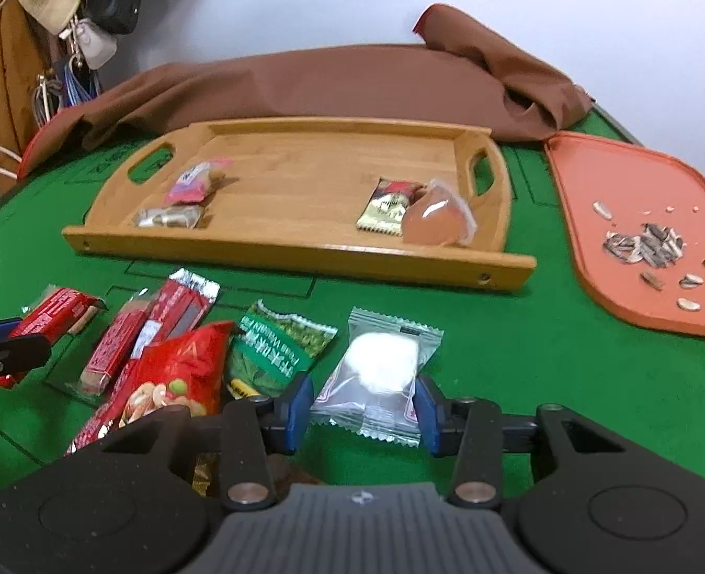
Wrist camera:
Q: Please compute the straight-line distance between the green pack @ [276, 343] and the spot at pixel [334, 148].
A: 26.7 centimetres.
Q: How far away does the white sweet @ [378, 372] sit from the point where this was shot?
A: 14.3 centimetres.
Q: which of the orange board @ [629, 188] and the green pack @ [276, 343] does the camera see from farther away
A: The orange board.
Q: From this vantage point, how far off is the spot at pixel [311, 23]?
A: 82.7 centimetres.
